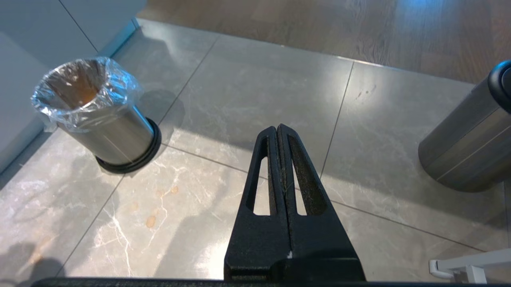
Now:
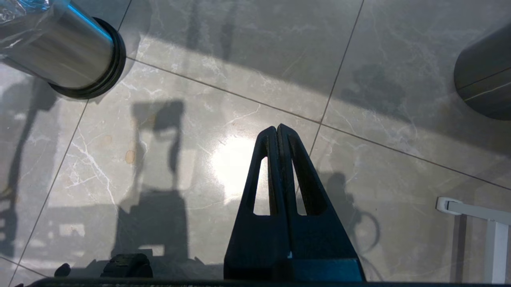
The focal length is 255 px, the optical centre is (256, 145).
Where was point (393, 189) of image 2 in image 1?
[386, 253]
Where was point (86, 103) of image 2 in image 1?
[122, 176]
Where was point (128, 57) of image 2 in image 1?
[162, 143]
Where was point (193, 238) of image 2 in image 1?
out of view
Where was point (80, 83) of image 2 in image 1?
[122, 160]
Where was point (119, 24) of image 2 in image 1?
[159, 121]
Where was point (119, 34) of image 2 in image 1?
[159, 128]
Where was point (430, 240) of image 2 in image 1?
out of view
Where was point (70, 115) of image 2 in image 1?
[107, 186]
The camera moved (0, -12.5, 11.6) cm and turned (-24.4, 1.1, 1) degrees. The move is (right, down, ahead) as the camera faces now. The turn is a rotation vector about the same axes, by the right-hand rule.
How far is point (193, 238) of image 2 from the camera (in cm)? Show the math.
Match in image 1: out of view, so can't triangulate
Depth ≈ 61.6 cm
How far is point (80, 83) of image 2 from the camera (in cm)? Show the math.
Match in image 1: (122, 160)
Lens distortion: small
Corrected for the turn = (122, 160) rotated by (24.4, -1.1, -1) degrees = (106, 49)
Parallax in y = 49 − 83 = -34 px
Pixels from centre = 49 − 145 = -96 px
Depth = (focal length × move down − pixels from centre × move ahead) / parallax = (255 × (-12.5) − (-96) × 11.6) / (-34) = (-3187.5 − (-1113.6)) / (-34) = -2073.9 / (-34) = 61.0 cm
